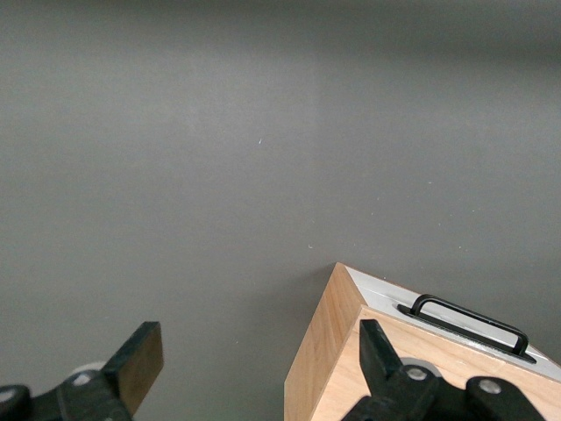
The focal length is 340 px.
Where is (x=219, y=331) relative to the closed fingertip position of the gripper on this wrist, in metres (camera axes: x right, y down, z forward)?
(-0.109, 0.156, 0.469)

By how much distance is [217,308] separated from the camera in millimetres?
628

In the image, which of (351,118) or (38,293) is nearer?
(351,118)

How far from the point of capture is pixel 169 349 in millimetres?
638

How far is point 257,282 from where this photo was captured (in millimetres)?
621

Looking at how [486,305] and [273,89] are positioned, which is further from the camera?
[486,305]

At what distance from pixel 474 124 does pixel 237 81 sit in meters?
0.416

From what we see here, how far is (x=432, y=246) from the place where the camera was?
0.612 meters

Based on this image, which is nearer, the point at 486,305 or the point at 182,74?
the point at 182,74

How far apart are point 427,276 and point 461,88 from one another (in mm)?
335

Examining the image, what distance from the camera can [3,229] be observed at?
1.999 feet

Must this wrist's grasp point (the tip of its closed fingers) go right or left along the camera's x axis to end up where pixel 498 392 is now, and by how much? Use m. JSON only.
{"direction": "right", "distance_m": 0.070}

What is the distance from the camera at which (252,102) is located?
58.0 centimetres

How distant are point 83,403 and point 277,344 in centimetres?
57.6

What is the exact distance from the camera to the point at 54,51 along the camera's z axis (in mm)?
570

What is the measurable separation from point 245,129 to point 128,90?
0.693ft

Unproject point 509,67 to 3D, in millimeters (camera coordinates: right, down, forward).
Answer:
(385, -250, 572)

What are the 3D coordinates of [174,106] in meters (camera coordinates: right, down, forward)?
(-0.186, -0.185, 0.581)

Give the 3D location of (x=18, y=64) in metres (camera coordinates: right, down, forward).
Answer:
(-0.449, -0.255, 0.574)

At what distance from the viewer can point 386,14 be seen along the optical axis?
561 millimetres

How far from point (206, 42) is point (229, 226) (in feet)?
1.034

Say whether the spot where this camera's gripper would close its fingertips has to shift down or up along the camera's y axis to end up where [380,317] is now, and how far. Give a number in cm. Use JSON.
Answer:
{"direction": "down", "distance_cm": 6.2}

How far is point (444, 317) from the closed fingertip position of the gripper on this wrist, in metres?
0.428

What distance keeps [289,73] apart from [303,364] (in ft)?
1.598

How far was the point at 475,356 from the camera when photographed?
40.9 cm
